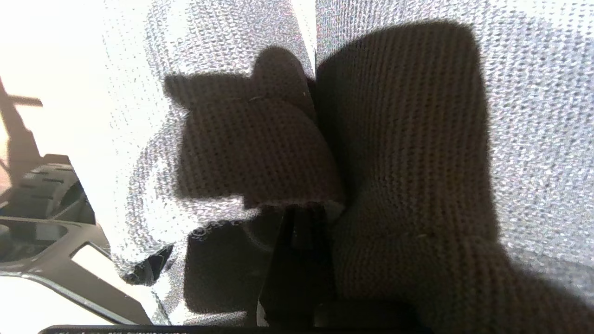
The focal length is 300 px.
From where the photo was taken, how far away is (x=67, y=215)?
13.60 inches

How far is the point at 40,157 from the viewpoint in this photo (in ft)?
1.447

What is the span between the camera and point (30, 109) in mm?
420

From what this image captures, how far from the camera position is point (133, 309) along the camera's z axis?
263mm

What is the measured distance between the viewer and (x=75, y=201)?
1.227 feet

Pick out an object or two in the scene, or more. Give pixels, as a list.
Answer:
- slippers (417, 138)
